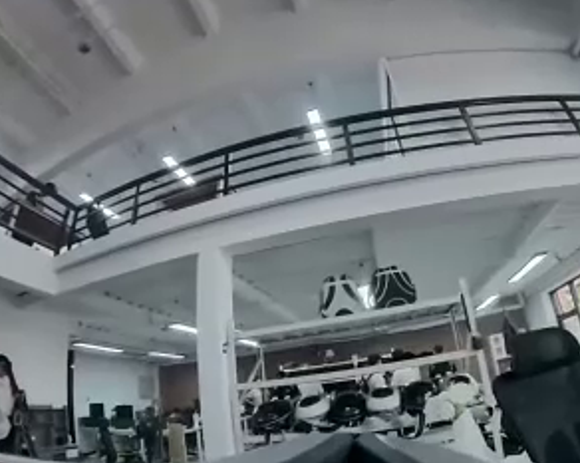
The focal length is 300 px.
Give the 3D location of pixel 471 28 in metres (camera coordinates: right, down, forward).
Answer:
(2.336, -2.978, 3.429)

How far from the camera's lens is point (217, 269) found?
267.3 cm

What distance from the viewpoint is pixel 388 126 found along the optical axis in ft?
9.726

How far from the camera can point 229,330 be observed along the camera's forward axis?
249.8 centimetres

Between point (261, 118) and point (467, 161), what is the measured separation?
4821 mm

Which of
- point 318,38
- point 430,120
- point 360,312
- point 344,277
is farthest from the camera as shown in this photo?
point 318,38

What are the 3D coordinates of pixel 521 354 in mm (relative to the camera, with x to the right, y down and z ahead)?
(847, 438, 832)

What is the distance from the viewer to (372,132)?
3.011 metres

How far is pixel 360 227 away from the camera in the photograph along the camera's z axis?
100.53 inches

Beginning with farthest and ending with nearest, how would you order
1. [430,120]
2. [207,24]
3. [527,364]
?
[207,24], [430,120], [527,364]

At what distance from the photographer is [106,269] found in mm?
3192

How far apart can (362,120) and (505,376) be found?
2856 millimetres

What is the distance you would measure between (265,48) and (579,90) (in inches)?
168.42

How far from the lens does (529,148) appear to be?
2.108 metres

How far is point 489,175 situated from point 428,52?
2.257m

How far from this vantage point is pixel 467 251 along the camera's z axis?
3527mm

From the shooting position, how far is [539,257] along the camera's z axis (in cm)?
324.4

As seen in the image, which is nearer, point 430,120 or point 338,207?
point 338,207

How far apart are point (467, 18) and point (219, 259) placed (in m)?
4.631

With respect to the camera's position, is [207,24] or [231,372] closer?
[231,372]

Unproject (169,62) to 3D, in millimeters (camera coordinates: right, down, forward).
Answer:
(-2067, -2831, 4877)

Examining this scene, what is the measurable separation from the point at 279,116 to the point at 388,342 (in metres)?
5.711

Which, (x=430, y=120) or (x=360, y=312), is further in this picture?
(x=430, y=120)
